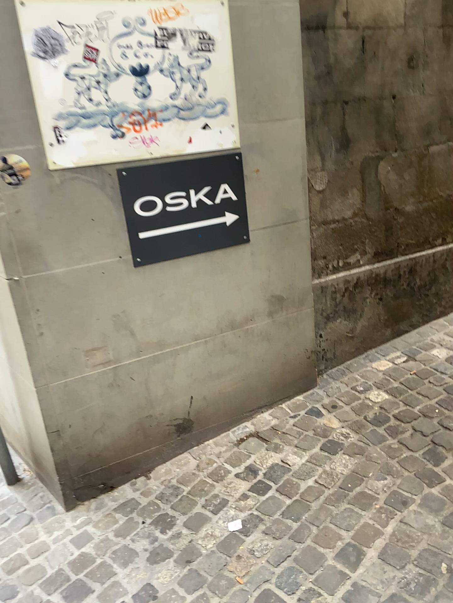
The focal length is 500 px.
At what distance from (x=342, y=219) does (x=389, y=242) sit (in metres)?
0.39

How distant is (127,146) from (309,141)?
3.14ft

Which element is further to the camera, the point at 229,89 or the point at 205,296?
the point at 205,296

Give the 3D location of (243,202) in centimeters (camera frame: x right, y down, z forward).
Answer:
(8, -42, 226)

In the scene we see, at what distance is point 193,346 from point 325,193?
1037mm

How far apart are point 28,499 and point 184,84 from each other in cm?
199

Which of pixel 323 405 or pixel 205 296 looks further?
pixel 323 405

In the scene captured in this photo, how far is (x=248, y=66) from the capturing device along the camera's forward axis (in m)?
2.11

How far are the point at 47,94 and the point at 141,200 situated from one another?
1.68ft

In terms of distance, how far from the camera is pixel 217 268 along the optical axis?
2287 mm

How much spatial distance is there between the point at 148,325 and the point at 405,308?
1636 millimetres

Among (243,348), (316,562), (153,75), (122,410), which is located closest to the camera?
(316,562)

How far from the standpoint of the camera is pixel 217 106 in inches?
82.4

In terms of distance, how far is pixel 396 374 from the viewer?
8.78 feet

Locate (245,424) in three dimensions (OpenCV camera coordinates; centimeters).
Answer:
(10, 65, 253)

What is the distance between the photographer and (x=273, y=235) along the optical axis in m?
2.38

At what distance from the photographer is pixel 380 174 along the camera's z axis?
106 inches

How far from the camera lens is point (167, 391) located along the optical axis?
2324mm

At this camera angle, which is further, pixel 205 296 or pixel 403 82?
pixel 403 82

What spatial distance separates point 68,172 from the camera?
1885 millimetres

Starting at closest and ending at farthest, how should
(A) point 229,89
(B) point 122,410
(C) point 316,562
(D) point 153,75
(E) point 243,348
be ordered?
1. (C) point 316,562
2. (D) point 153,75
3. (A) point 229,89
4. (B) point 122,410
5. (E) point 243,348

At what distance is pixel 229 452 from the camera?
2.35 meters

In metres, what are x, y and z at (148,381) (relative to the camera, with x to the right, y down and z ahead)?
(-0.35, 0.39, 2.27)
